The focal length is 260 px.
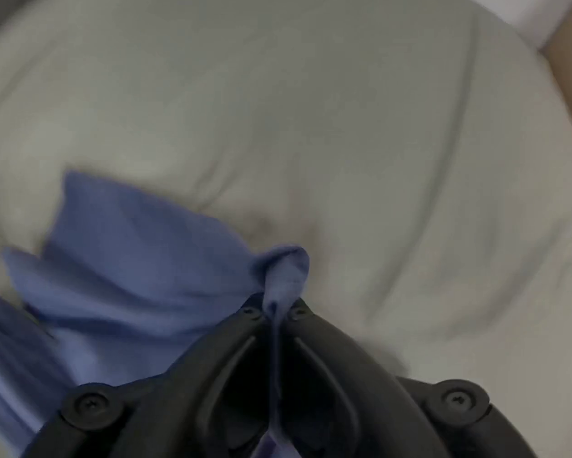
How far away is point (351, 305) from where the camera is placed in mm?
157

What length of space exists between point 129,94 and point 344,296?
0.250 metres

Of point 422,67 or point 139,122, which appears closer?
point 139,122

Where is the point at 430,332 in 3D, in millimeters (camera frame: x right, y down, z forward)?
(98, 74, 154)

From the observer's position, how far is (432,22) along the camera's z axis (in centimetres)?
28.0

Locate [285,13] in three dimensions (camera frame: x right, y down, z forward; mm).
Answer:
(2, -263, 243)

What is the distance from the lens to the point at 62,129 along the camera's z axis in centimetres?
17.5

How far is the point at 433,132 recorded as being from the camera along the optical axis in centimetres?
20.2

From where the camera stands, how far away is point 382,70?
8.72 inches

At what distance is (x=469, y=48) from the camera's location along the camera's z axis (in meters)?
0.270

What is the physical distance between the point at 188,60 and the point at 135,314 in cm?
23.0

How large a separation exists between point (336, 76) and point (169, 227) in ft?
0.647

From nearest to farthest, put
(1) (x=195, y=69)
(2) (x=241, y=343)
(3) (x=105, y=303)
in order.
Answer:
(2) (x=241, y=343) < (3) (x=105, y=303) < (1) (x=195, y=69)

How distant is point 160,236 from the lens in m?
0.147

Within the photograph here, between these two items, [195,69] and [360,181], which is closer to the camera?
[360,181]

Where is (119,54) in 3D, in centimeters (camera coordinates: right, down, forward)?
(-19.2, -19.3, 20.8)

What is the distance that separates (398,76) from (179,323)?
0.949 ft

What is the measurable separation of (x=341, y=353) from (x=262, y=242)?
0.101 metres

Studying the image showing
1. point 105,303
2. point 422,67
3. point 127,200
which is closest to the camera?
point 105,303

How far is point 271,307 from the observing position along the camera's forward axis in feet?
0.338

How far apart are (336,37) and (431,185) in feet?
0.641

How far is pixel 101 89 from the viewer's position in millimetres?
191

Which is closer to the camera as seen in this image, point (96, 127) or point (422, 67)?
point (96, 127)
